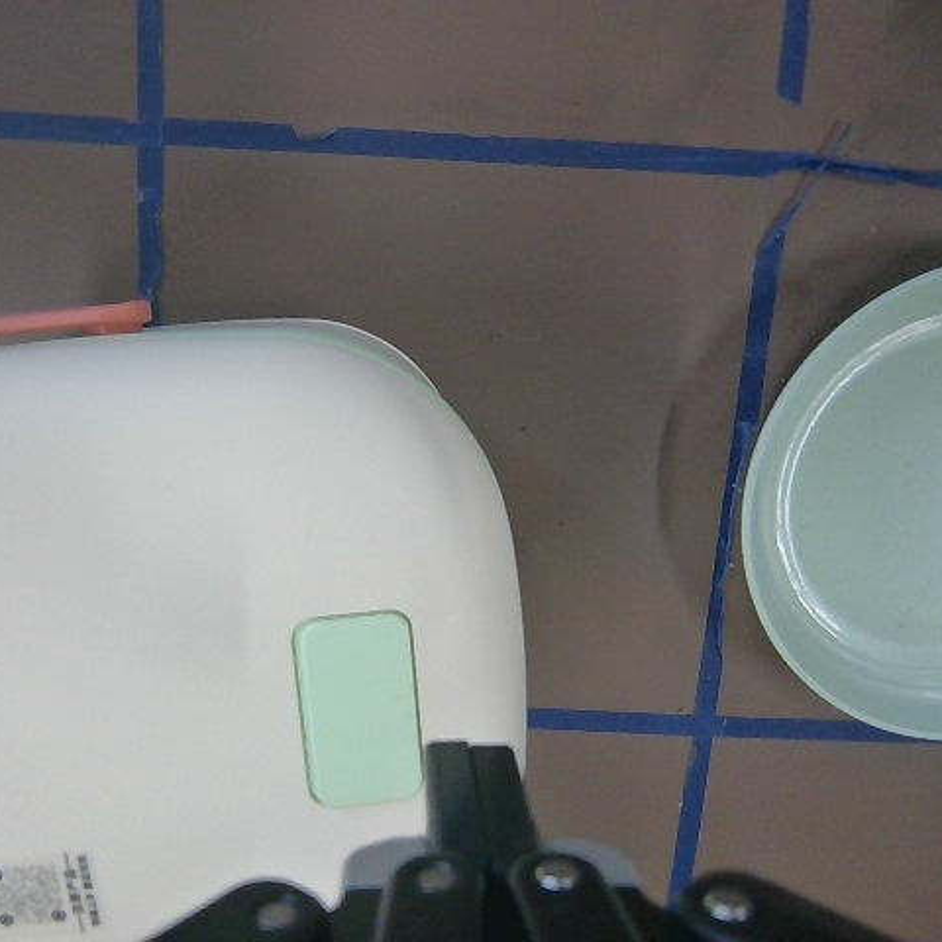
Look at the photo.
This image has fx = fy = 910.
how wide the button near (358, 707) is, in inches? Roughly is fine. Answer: 1 inch
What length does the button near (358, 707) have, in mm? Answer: Roughly 44 millimetres.
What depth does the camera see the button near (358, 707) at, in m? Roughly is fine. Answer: The depth is 0.20 metres.
